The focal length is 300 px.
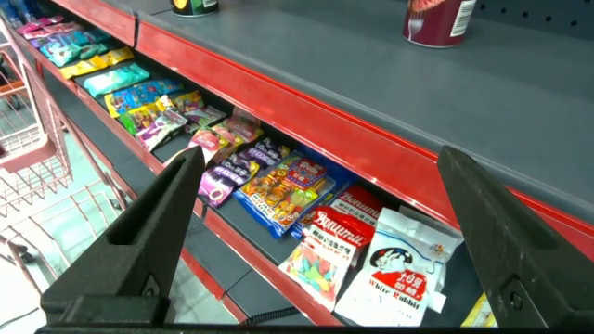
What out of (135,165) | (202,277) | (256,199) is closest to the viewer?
(256,199)

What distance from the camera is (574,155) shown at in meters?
0.20

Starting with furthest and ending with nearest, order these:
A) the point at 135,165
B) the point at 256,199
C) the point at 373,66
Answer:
the point at 135,165 > the point at 256,199 > the point at 373,66

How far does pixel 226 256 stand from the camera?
1072 millimetres

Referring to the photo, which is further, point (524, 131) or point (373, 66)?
point (373, 66)

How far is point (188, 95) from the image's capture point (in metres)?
1.06

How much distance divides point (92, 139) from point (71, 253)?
1.623 ft

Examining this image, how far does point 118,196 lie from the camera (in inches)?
46.31

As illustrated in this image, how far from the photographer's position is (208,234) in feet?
3.71

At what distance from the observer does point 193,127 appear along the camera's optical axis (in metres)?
0.91

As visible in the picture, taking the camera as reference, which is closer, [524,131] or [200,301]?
[524,131]

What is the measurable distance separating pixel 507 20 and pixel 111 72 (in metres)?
1.20

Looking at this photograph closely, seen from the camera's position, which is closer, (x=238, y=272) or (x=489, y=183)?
(x=489, y=183)

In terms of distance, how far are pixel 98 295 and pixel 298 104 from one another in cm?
22.8

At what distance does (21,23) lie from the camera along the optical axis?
1.55 metres

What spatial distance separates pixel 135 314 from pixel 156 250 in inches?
0.92

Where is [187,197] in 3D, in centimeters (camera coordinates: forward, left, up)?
(10.8, 3.8, -1.0)

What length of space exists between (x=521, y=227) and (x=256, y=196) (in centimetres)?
62.1

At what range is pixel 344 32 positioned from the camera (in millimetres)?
367

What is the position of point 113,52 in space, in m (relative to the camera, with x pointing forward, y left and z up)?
(1.263, 0.751, 0.485)

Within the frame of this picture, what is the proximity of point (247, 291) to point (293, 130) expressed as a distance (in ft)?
2.76

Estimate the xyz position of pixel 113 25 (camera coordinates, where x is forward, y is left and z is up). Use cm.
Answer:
(46.4, 27.6, 21.9)

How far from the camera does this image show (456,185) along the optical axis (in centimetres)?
11.3
